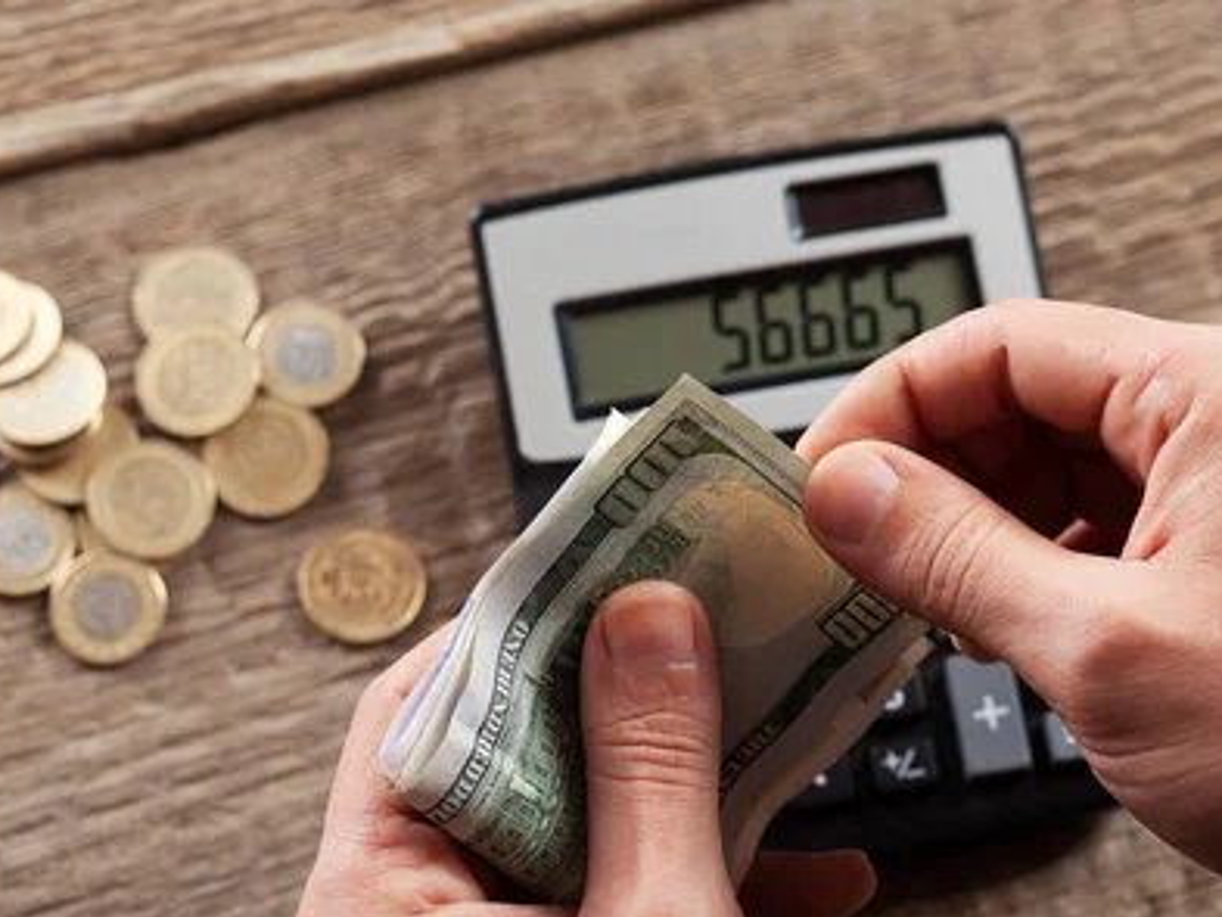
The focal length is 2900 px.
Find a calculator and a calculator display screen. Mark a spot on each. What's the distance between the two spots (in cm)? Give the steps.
Calculator: at (785, 359), depth ≈ 55.4 cm
Calculator display screen: at (760, 324), depth ≈ 55.5 cm
Gap in the image plane ≈ 0.8 cm
Depth gap = 55.5 − 55.4 = 0.1 cm
Distance = √(gap in the image plane² + depth gap²) = √(0.8² + 0.1²) = 0.8 cm
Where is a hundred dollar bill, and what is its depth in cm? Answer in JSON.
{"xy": [604, 545], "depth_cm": 47.1}
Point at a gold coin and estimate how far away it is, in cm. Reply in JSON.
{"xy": [362, 585], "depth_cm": 54.9}
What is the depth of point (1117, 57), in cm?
57.5
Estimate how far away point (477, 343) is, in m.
0.56
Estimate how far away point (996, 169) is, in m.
0.56
